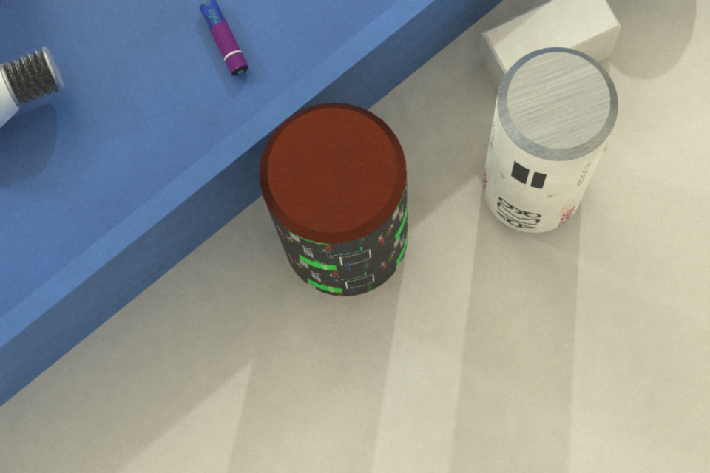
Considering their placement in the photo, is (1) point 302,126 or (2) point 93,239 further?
(2) point 93,239

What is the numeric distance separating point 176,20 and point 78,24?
55mm

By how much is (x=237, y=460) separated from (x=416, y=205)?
16.4 centimetres

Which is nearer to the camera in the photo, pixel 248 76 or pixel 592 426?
pixel 592 426

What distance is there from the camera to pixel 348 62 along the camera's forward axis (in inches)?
25.70

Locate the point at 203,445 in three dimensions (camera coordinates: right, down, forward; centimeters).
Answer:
(-7.8, 10.8, 68.4)

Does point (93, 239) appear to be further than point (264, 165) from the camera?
Yes

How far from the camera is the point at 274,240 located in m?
0.709

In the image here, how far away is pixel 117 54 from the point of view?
73.7cm

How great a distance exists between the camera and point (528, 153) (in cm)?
58.0

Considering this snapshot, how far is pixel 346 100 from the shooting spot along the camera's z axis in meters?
0.688

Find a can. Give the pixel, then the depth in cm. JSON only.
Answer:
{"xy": [547, 137], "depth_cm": 57.7}

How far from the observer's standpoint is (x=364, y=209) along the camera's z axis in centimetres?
58.5

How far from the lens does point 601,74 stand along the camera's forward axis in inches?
22.96

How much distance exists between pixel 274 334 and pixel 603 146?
0.207 meters

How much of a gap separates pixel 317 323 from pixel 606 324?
150 mm

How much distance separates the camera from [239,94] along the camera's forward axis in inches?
28.65

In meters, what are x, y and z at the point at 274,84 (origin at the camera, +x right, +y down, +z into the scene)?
(-0.044, -0.083, 0.728)
